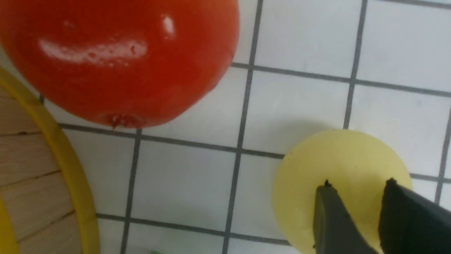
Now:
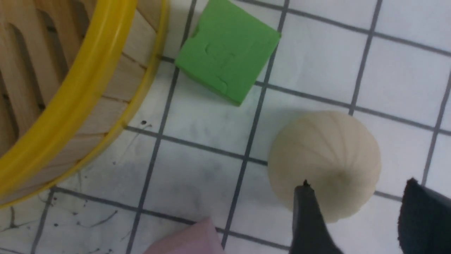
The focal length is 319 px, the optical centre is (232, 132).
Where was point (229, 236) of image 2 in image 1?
out of view
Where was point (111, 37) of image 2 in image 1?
out of view
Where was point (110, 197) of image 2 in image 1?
out of view
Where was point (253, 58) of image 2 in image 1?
out of view
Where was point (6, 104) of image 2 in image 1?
out of view
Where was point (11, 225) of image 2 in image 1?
out of view
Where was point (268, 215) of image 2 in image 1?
out of view
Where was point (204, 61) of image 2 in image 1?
out of view
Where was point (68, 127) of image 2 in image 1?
out of view
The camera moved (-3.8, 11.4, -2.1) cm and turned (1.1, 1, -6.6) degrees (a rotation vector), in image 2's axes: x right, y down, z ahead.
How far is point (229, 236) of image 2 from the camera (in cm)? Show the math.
In image 1: out of view, so can't triangulate
Estimated depth ≈ 17.5 cm
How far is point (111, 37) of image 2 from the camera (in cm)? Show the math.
In image 1: out of view, so can't triangulate
Estimated depth ≈ 11.3 cm
